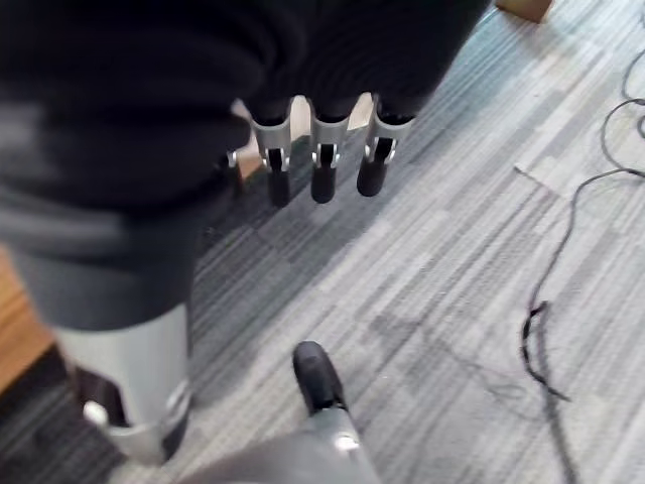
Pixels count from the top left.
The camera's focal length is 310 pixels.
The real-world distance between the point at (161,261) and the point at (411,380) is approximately 573mm.
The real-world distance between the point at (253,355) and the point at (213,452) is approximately 167mm.
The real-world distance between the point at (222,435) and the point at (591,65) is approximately 1186mm.
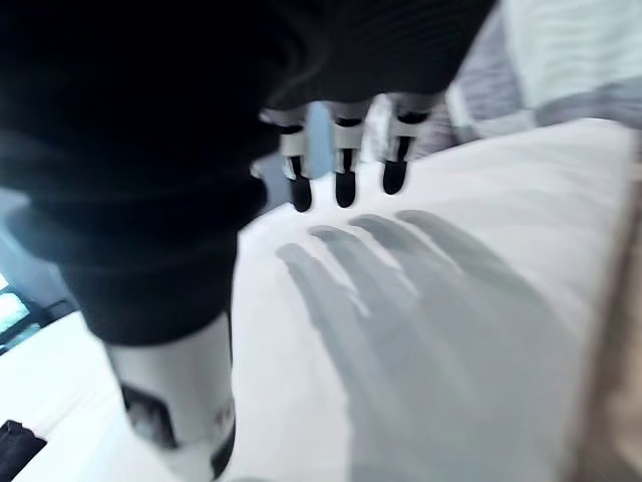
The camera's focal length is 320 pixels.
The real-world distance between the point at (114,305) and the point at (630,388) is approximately 204mm.
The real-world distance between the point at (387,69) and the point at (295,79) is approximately 36mm.
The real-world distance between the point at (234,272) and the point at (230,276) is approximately 4mm.
